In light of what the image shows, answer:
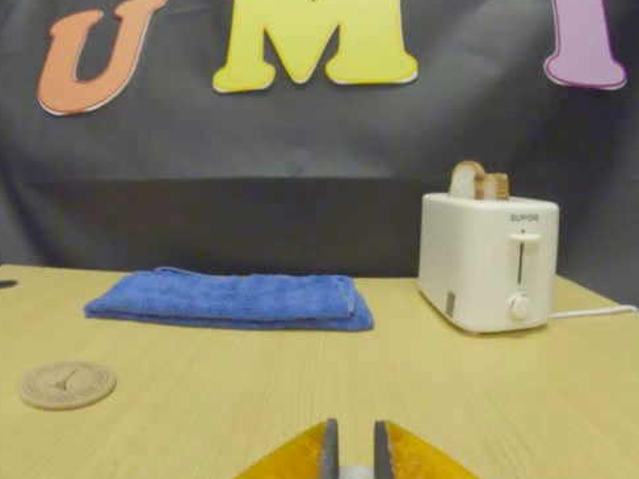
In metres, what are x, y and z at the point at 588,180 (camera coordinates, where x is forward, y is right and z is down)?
(0.611, 0.439, -0.121)

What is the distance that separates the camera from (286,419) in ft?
0.958

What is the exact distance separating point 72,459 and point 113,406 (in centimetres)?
8.2

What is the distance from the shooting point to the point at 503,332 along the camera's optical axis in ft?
1.533

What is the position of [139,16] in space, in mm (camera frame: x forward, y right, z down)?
(691, -355, -501)

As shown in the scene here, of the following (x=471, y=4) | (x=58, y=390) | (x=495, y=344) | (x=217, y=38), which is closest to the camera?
(x=58, y=390)

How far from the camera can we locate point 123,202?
74.7 cm

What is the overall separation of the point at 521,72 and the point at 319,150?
0.356 meters

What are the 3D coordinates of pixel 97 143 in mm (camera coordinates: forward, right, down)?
(734, -423, -215)

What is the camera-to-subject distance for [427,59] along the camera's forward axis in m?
0.622

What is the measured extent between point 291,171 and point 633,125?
0.584 metres

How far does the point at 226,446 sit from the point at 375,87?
23.77 inches

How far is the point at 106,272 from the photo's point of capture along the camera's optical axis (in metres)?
0.764

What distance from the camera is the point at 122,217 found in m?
0.755

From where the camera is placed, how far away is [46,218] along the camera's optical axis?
2.554ft

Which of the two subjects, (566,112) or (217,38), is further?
(217,38)

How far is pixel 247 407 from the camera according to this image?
307 mm

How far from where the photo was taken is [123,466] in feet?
0.694

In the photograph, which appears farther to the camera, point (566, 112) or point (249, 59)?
point (249, 59)

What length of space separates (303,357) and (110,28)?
2.618 ft

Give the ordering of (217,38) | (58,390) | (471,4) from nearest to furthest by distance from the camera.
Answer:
(58,390)
(471,4)
(217,38)

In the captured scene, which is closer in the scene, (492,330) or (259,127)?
(492,330)

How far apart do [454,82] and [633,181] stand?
0.355 m
